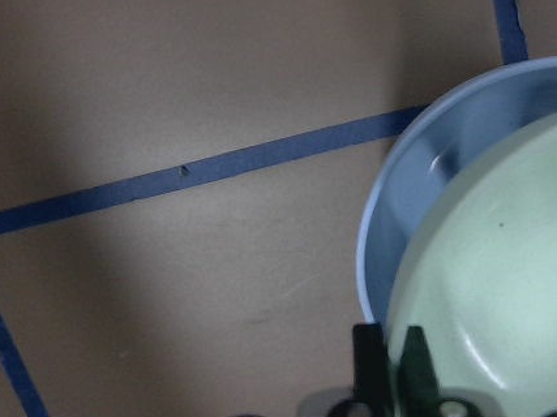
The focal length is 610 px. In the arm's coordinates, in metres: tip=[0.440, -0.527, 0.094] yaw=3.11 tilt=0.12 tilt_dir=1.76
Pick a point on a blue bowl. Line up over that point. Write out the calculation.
Blue bowl: at (408, 184)
Going straight down, the gripper lands at: (365, 228)
Gap right in the image ≈ 0.018 m
Gap up in the image ≈ 0.020 m
Image right, in the arm's axes = (cos(yaw), sin(yaw)) = (cos(3.11), sin(3.11)) = (-1.000, 0.032)
Image up, in the arm's axes = (-sin(yaw), cos(yaw)) = (-0.032, -1.000)
Move = gap right × image right + gap up × image up = 0.018 × (-1.000, 0.032) + 0.020 × (-0.032, -1.000) = (-0.019, -0.019) m
Goal = tip + move = (0.440, -0.527) + (-0.019, -0.019) = (0.421, -0.546) m
Distance to move = √((-0.019)² + (-0.019)²) = 0.027 m
Lined up already (within 0.02 m)? 0.027 ≥ 0.02, so no
